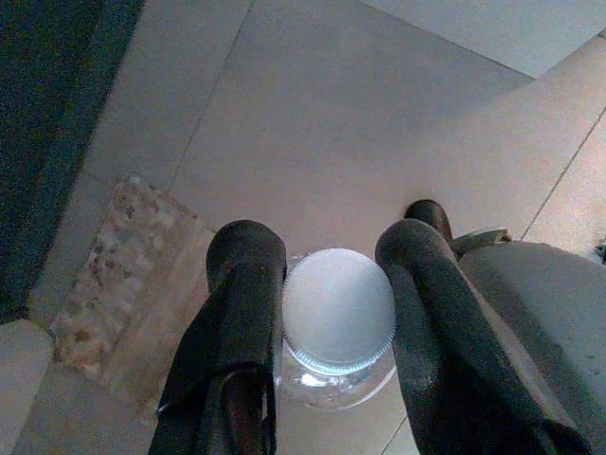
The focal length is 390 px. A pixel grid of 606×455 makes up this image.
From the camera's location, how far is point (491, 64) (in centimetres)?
59.2

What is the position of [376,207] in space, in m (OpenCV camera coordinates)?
(0.119, -0.030, 0.649)

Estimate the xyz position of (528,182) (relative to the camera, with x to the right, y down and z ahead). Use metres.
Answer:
(0.355, -0.067, 0.609)

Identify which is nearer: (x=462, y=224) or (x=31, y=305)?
(x=462, y=224)

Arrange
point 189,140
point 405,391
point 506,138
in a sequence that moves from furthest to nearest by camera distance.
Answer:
point 189,140, point 506,138, point 405,391

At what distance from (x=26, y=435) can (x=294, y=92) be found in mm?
919

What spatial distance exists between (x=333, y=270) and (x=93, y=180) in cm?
79.0

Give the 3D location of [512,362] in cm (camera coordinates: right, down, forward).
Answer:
(3.1, 2.1, 5.8)

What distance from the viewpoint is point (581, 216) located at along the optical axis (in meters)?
0.602

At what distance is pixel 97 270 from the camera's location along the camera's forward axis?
76.3 centimetres

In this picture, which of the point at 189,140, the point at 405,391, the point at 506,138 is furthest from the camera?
the point at 189,140

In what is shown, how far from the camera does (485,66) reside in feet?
1.957

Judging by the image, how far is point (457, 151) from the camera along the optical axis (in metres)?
0.620

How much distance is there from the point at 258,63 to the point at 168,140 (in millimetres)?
219

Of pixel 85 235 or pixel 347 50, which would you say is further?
pixel 85 235

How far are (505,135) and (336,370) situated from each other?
0.635 m

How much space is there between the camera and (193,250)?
0.721 metres

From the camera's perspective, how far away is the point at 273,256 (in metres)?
0.090

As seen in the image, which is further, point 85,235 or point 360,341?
point 85,235

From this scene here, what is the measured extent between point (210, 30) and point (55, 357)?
723mm

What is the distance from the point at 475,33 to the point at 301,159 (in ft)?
1.045

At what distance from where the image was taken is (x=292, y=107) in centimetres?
66.4

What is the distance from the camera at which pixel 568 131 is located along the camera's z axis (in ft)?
1.949
